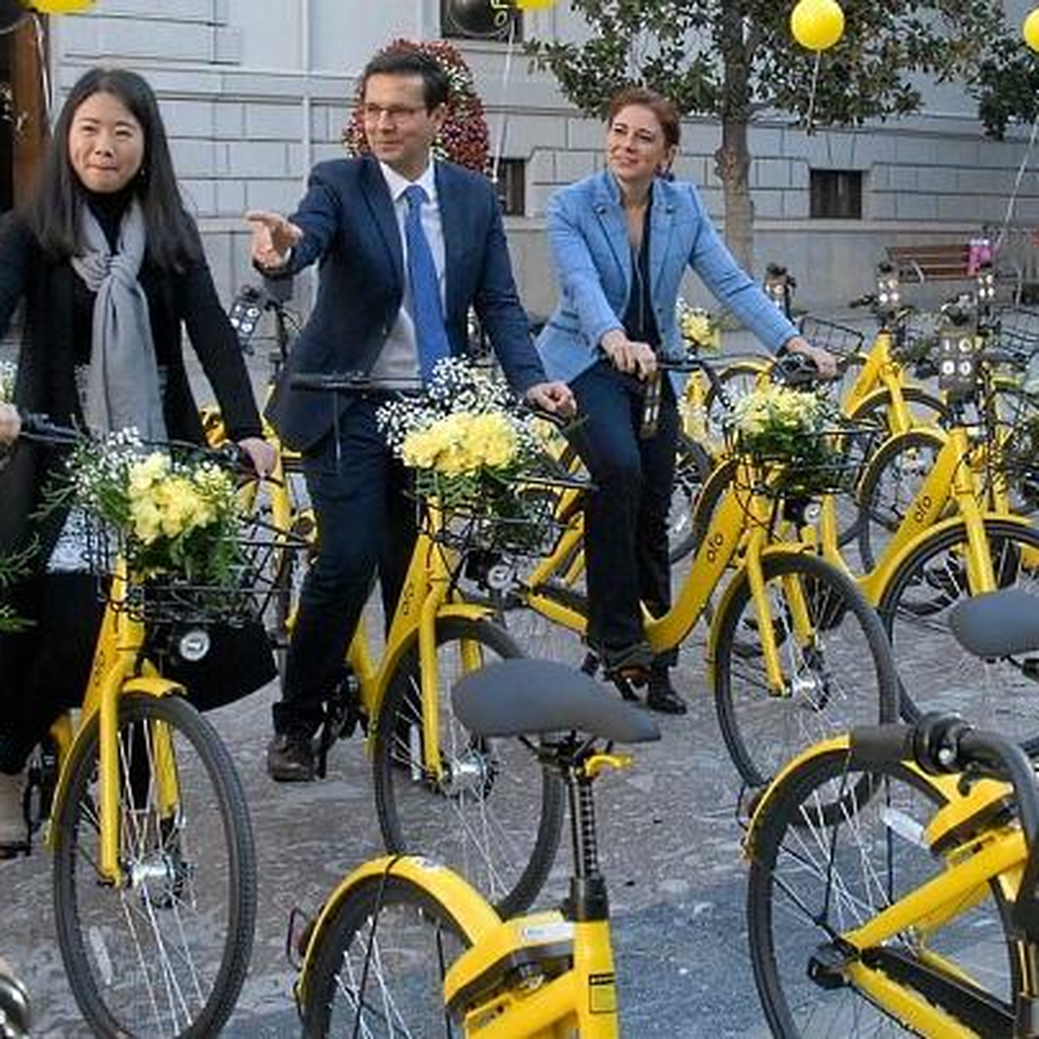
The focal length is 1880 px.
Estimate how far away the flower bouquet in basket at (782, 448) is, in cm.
486.7
